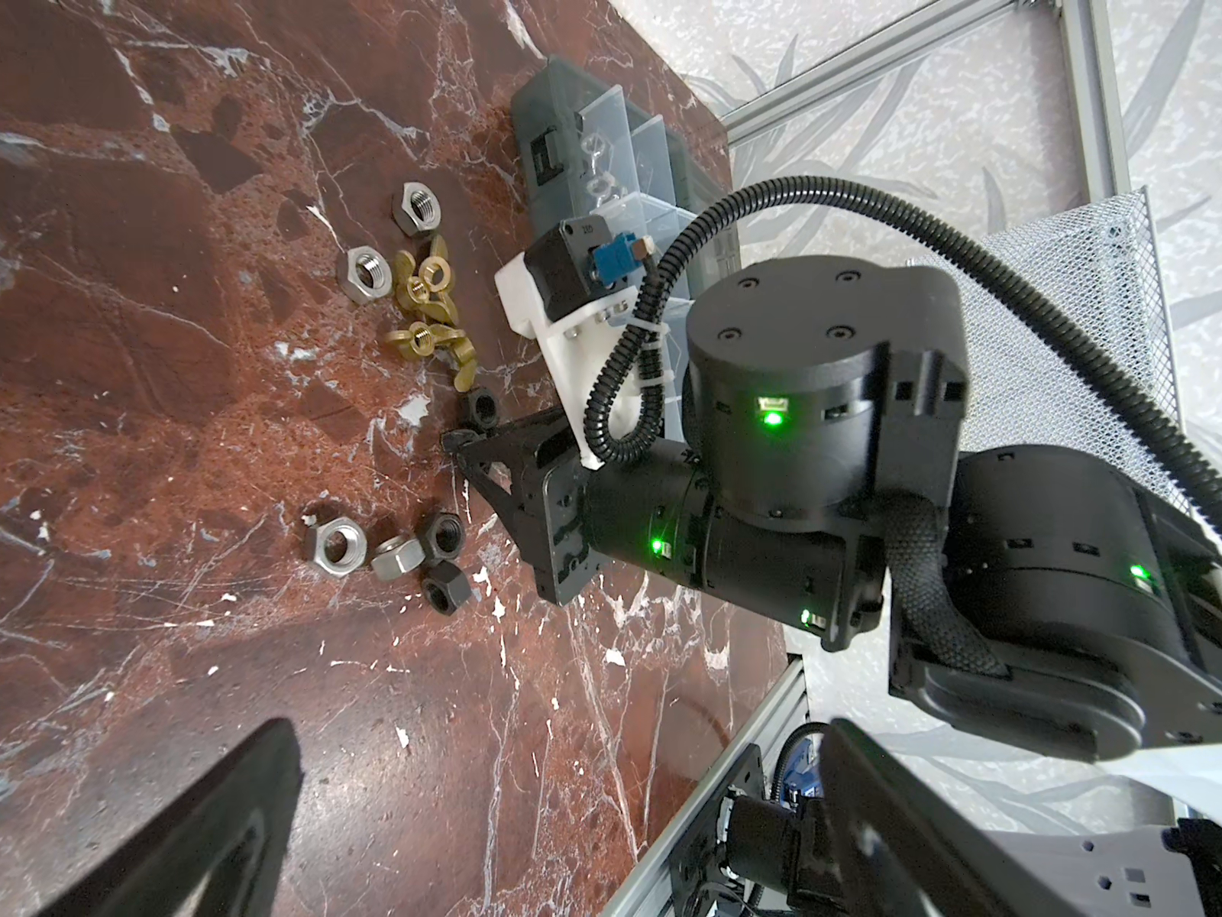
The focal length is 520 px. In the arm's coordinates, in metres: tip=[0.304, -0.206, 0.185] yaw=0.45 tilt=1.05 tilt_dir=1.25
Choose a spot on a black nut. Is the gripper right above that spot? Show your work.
Black nut: at (447, 587)
Going straight down, the gripper lands at: (214, 656)
Gap right in the picture ≈ 0.093 m
Gap up in the picture ≈ 0.023 m
Picture right, in the arm's axes = (cos(yaw), sin(yaw)) = (cos(0.45), sin(0.45)) = (0.900, 0.435)
Picture up, in the arm's axes = (-sin(yaw), cos(yaw)) = (-0.435, 0.900)
Move = gap right × picture right + gap up × picture up = 0.093 × (0.900, 0.435) + 0.023 × (-0.435, 0.900) = (0.074, 0.061) m
New position = tip + move = (0.304, -0.206) + (0.074, 0.061) = (0.378, -0.145) m
Distance to move = √(0.074² + 0.061²) = 0.096 m
Lined up (within 0.02 m)? 0.096 ≥ 0.02, so no
